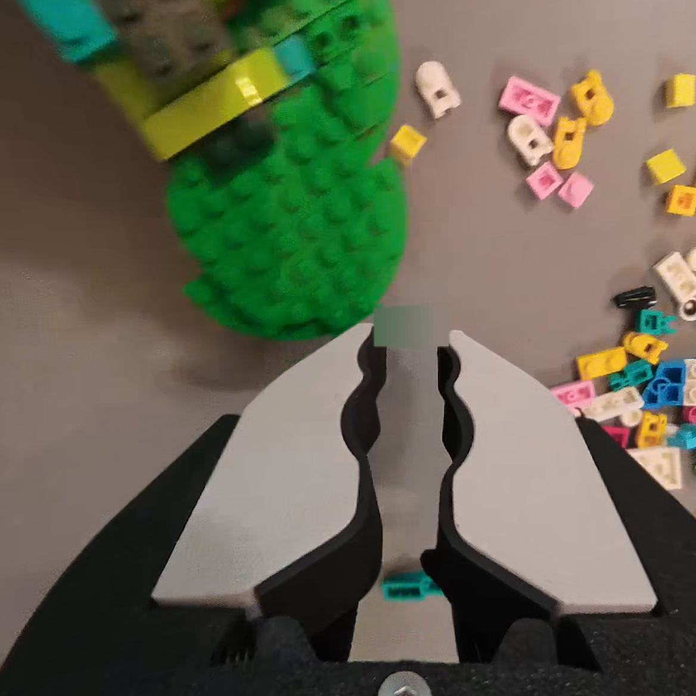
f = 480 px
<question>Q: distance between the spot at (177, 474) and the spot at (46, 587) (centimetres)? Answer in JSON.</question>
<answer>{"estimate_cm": 16}</answer>
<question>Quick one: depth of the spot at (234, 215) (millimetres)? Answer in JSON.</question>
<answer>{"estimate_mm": 121}</answer>
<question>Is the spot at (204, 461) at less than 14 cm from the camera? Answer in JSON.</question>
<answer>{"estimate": true}</answer>
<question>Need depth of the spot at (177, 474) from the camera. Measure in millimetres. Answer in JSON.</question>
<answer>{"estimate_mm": 84}</answer>
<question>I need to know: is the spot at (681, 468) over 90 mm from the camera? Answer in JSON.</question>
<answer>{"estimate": true}</answer>
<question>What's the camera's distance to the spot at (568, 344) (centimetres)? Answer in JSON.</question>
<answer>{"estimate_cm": 16}</answer>
